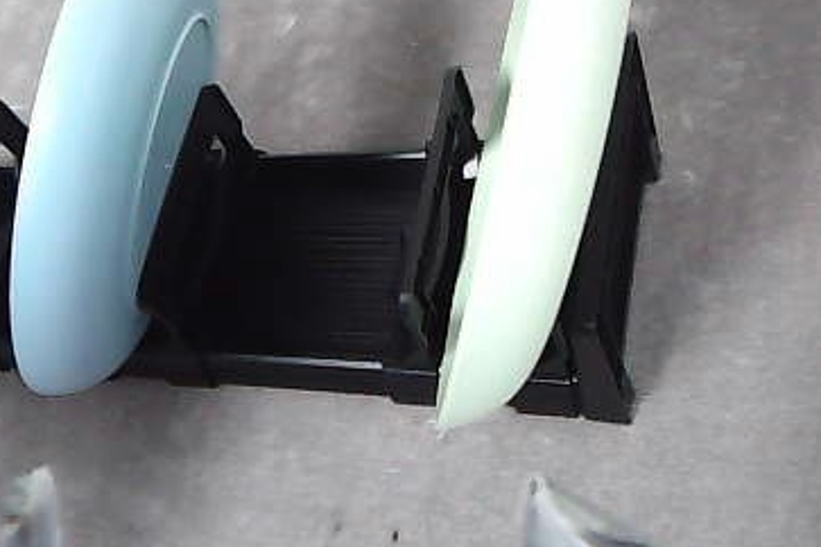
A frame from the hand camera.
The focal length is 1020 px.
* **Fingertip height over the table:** 253 mm
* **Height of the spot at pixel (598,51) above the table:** 168 mm
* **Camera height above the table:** 372 mm
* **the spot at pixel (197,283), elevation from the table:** 35 mm
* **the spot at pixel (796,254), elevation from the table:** 0 mm
